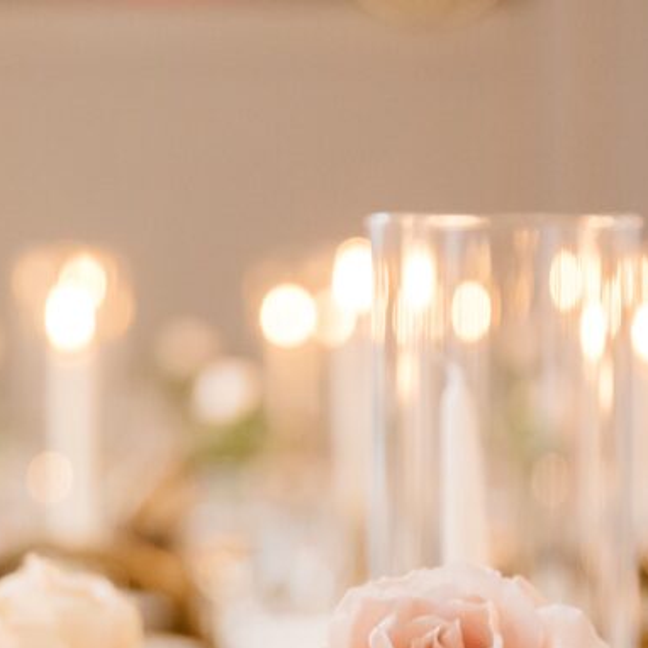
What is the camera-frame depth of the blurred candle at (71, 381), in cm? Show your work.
Opposite edges: (77, 255), (69, 542)
Actual span across the line of sight ≈ 37.6 cm
Span in pixels = √((77 − 69)² + (542 − 255)²) = 287 px
Focal length ≈ 4040 px
Distance = focal length × actual span / span in pixels = 4040 × 37.6 / 287 = 529.3 cm
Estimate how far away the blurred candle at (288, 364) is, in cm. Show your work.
Opposite edges: (287, 280), (294, 446)
Actual span across the line of sight ≈ 30.7 cm
Span in pixels = √((294 − 287)² + (446 − 280)²) = 166 px
Distance = focal length × actual span / span in pixels = 4040 × 30.7 / 166 = 747.2 cm
